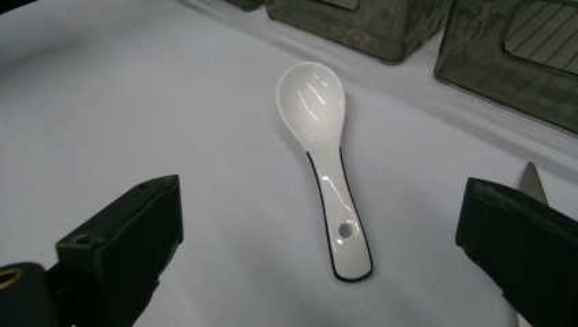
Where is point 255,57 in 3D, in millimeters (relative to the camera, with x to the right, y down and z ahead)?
(-28, -89, 249)

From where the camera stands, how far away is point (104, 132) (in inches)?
8.60

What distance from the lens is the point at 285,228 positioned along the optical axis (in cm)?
14.7

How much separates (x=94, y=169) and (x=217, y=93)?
3.91 inches

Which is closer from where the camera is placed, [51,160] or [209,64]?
[51,160]

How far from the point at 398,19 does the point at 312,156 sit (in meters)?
0.110

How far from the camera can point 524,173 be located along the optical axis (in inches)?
5.69

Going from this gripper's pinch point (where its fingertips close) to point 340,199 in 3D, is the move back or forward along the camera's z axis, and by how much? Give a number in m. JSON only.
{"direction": "forward", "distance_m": 0.036}

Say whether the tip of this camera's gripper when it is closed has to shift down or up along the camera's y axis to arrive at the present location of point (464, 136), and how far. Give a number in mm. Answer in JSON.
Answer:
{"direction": "up", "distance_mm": 21}

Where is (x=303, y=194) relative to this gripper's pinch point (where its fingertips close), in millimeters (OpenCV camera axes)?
(-1, 10, 46)

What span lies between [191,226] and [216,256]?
24 millimetres

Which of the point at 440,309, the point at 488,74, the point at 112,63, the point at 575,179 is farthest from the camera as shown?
the point at 112,63

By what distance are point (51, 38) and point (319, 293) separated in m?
0.419

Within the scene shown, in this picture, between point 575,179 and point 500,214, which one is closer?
point 500,214

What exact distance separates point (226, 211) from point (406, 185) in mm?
95

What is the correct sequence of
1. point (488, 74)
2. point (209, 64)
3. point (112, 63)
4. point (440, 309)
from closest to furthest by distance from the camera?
point (440, 309)
point (488, 74)
point (209, 64)
point (112, 63)

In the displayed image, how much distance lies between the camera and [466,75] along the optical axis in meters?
0.182

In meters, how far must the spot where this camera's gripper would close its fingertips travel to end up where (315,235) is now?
0.042

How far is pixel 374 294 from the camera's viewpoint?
12.2 centimetres

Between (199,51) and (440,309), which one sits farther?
(199,51)

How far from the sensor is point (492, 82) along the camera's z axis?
172mm

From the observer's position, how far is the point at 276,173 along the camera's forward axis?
0.170 m

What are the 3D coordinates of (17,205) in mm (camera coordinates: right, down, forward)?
(-172, 26, 187)

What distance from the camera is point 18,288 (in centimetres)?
4.8

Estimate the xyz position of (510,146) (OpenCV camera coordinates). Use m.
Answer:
(0.118, -0.009, 0.156)

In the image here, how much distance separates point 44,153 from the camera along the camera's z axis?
215mm

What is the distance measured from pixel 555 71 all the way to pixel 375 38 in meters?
0.105
